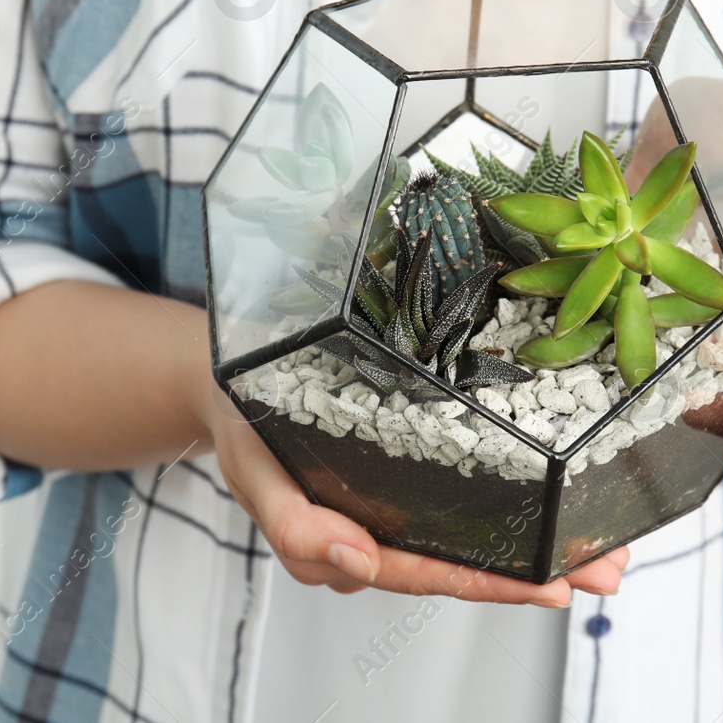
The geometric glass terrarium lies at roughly 54.2 centimeters from the camera.
